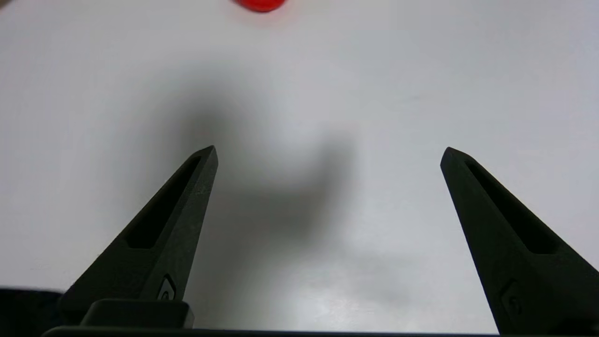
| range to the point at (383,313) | 22 centimeters |
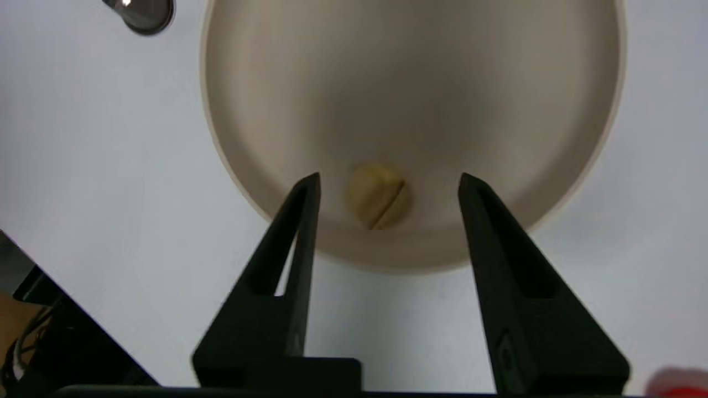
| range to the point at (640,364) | 23 centimeters |
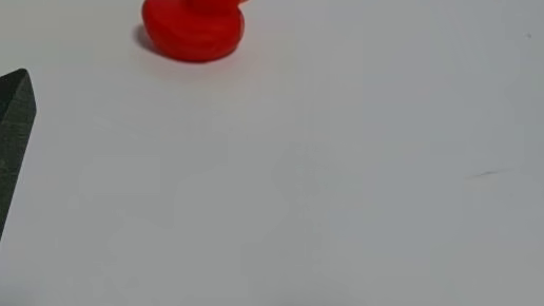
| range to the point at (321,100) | 33 centimeters |
